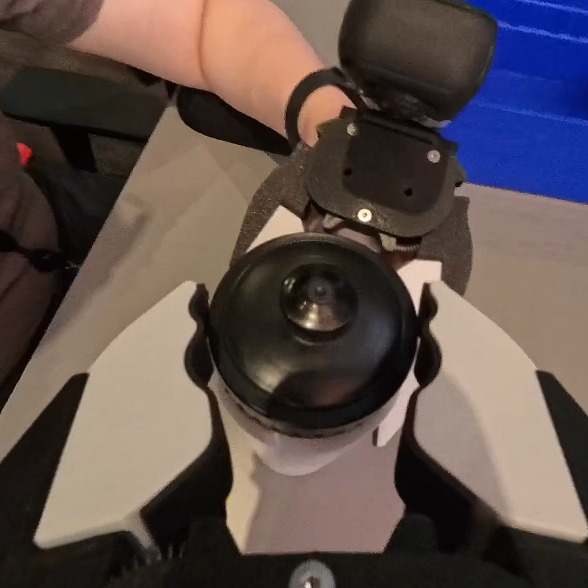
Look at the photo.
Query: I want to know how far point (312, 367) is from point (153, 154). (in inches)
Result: 14.7
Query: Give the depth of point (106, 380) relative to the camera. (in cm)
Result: 9.0
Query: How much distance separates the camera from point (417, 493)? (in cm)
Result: 7.1
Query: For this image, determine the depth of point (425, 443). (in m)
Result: 0.071
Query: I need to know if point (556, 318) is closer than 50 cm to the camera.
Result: yes
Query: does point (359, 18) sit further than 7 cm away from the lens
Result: yes
